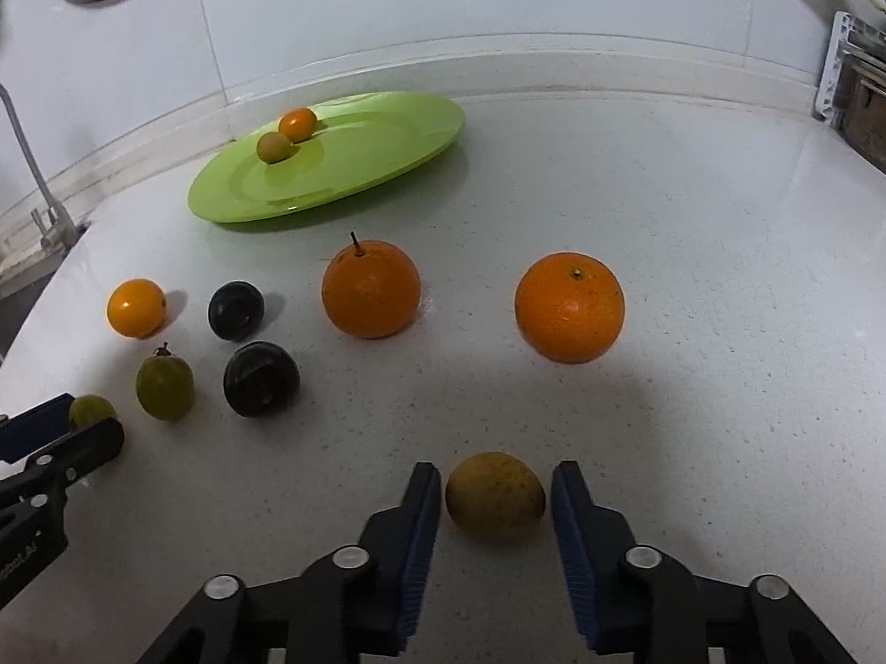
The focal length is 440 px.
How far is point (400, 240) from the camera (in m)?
0.23
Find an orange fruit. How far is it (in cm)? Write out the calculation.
Position in the image: (570, 301)
Edge pixels: (514, 307), (624, 307)
Size in pixels = 624 − 514 = 110 px
Physical size ≈ 4.0 cm
Depth = focal length × physical size / size in pixels = 440 × 4.0 / 110 = 16.0 cm
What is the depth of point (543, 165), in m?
0.28
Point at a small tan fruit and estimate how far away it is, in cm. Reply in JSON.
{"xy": [495, 497], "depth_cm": 11.2}
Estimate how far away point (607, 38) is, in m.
0.36
